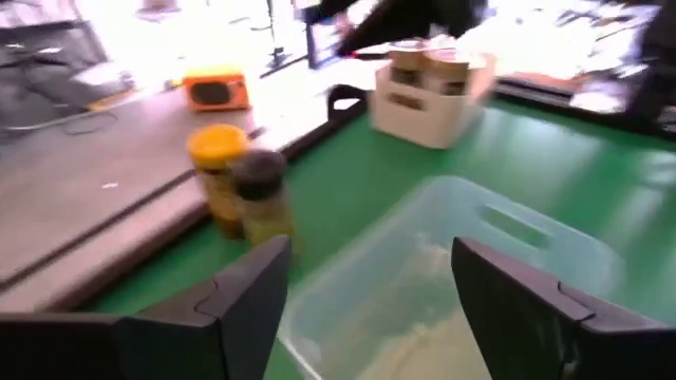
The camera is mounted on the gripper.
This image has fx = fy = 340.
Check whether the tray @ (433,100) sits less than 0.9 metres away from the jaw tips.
Yes.
